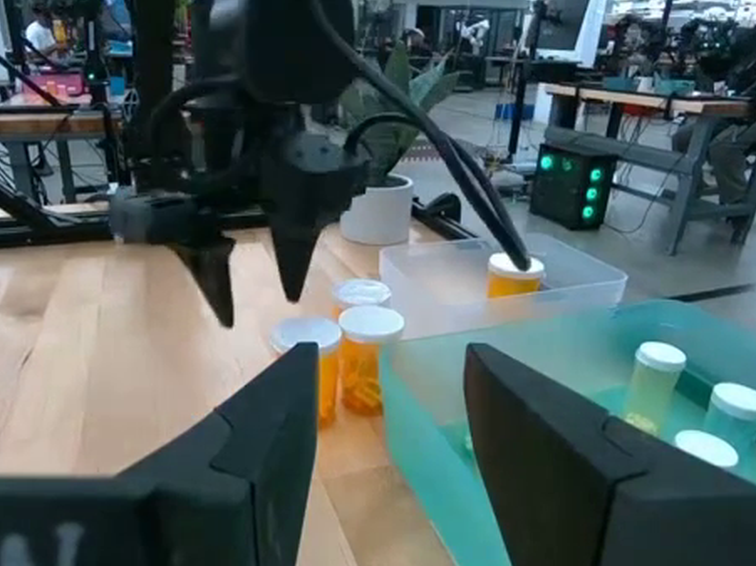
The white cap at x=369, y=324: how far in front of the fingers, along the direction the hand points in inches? Approximately 9.7in.
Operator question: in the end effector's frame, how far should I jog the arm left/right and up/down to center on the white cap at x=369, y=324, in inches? Right: 0.4in / down: 4.0in.
